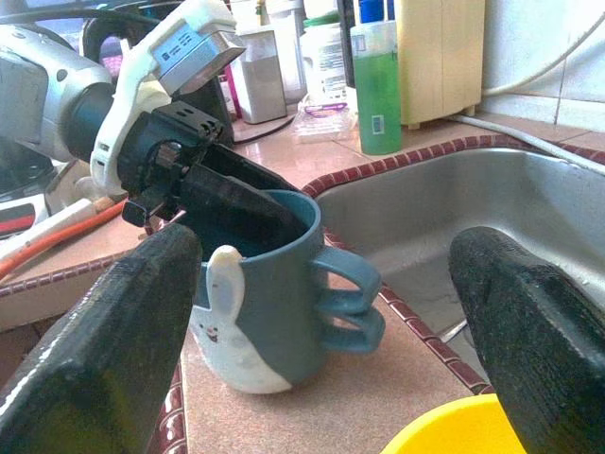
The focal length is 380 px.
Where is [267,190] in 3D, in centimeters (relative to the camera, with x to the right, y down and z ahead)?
(-2.0, -1.5, 20.6)

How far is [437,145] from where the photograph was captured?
1.806 feet

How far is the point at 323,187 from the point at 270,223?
0.310m

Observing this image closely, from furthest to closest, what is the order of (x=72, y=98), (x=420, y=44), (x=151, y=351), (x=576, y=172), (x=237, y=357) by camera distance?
(x=420, y=44), (x=576, y=172), (x=72, y=98), (x=237, y=357), (x=151, y=351)

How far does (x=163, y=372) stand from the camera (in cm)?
7.4

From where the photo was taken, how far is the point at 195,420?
0.208 metres

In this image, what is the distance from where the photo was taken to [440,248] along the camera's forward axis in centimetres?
57.6

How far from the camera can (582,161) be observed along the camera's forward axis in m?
0.428

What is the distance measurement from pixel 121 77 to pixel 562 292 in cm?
19.5

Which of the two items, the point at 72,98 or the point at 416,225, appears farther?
the point at 416,225

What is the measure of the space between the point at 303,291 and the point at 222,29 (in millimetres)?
134

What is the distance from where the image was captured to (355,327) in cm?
18.9

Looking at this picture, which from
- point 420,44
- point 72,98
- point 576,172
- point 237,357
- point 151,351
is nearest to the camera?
point 151,351

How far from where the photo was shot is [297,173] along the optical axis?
0.540 meters

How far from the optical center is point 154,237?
0.086m

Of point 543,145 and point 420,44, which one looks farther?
point 420,44

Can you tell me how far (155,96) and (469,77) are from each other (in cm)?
55.3

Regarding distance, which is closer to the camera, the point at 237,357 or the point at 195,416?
the point at 237,357

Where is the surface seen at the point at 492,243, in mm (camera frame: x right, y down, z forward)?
(42, 6, 84)

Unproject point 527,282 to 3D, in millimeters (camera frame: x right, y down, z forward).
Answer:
(40, 12, 68)

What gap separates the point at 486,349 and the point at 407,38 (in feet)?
1.784

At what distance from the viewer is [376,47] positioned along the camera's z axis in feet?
1.586
